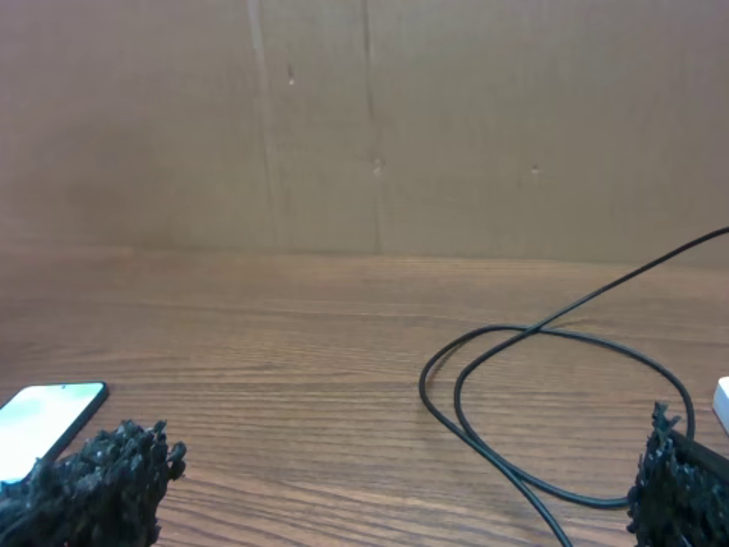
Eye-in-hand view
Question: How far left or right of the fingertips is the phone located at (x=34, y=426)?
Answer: left: 285 millimetres

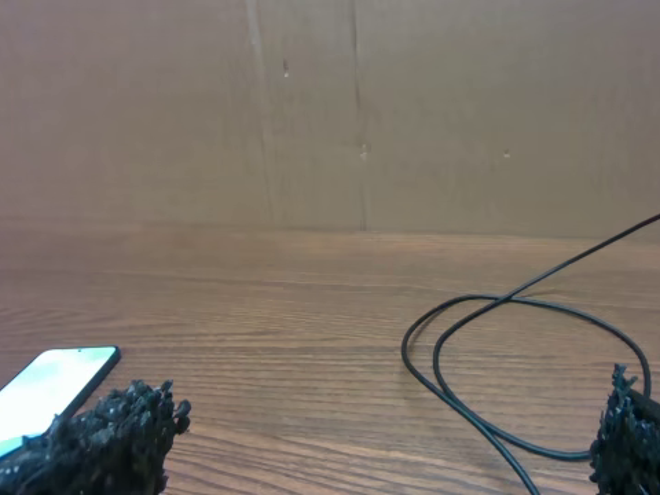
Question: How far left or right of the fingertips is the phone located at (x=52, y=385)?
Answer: left: 285 millimetres

